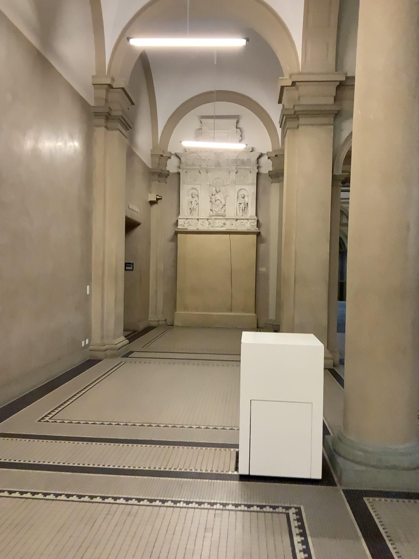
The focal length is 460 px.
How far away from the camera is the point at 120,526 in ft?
8.96

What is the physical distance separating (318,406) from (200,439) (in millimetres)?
1281

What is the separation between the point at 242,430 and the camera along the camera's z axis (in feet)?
11.2

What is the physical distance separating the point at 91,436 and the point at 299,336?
2.06 m

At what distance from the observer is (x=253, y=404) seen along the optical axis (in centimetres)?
340

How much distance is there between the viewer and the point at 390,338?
3361mm

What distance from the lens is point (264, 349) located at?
3408 mm

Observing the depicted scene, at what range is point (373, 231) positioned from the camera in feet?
11.2

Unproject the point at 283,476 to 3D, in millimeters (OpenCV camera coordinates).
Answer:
(532, 1436, 3369)

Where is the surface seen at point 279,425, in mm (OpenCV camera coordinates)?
(504, 1081, 3395)

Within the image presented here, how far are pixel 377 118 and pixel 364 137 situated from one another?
0.16 m

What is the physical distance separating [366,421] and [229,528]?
4.44 ft

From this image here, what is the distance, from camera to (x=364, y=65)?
11.4 ft

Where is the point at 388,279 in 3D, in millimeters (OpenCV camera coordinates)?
(1289, 12, 3363)

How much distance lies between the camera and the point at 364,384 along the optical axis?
3465 mm

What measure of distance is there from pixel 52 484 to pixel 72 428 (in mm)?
1122

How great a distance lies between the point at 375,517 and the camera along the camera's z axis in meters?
2.87
